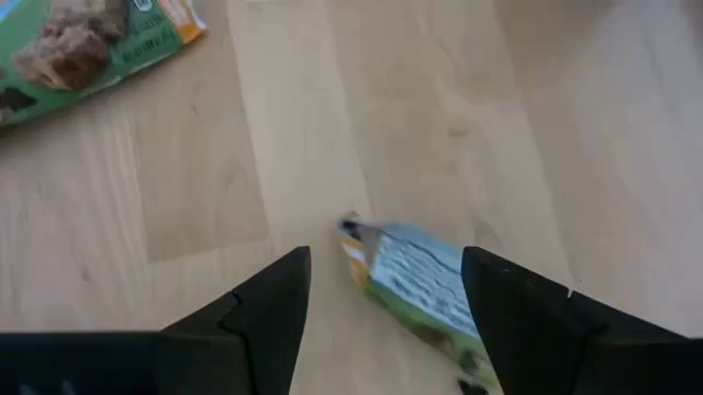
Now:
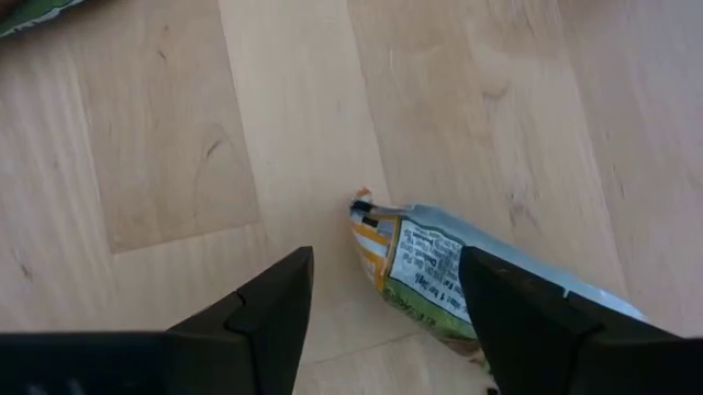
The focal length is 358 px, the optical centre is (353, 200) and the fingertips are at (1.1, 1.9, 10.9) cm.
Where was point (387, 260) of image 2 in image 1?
[369, 267]
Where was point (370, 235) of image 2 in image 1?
[356, 247]
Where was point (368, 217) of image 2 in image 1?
[355, 233]
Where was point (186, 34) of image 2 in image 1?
[212, 90]
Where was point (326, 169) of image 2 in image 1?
[321, 195]
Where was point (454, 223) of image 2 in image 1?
[424, 236]
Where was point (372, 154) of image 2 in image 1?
[358, 182]
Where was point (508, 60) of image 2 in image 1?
[470, 105]
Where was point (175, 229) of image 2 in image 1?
[200, 244]
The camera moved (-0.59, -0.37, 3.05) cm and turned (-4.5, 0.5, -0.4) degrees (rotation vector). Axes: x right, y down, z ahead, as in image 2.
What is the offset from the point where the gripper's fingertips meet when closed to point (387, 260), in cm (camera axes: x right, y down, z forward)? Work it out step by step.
Match in image 1: (369, 267)
Lens distortion: small
Without the rotation = (369, 267) rotated by (4.5, -0.5, 0.4) degrees = (365, 238)
Disparity in x = 365 - 387 = -22 px
Pixels from centre = 365 - 353 = 12 px
Depth = (focal length * move right - pixels from centre * move ahead) / disparity = (358 * (-0.59) - 12 * 3.05) / (-22) = (-211.22 - 36.6) / (-22) = -247.82 / (-22) = 11.3 cm
Right of the camera = (x - centre x) * depth / focal length = (387 - 353) * 11.3 / 358 = 1.1 cm
Down from the camera = (y - centre y) * depth / focal length = (260 - 200) * 11.3 / 358 = 1.9 cm
Offset = (right, down, depth) - fingertips = (1.1, 1.9, 11.3) - (1.1, 1.9, 10.9) = (0.0, 0.0, 0.4) cm
Between the fingers? yes
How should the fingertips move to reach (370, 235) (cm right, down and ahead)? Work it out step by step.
Match in image 1: (356, 247)
Lens distortion: small, but the shift is too small to rely on once the turn is undone
Estimated depth ~ 10.7 cm
Right of the camera = (x - centre x) * depth / focal length = (370 - 353) * 10.7 / 358 = 0.5 cm
Down from the camera = (y - centre y) * depth / focal length = (235 - 200) * 10.7 / 358 = 1.0 cm
Offset = (right, down, depth) - fingertips = (0.5, 1.0, 10.7) - (1.1, 1.9, 10.9) = (-0.6, -0.9, -0.2) cm
Between the fingers? yes
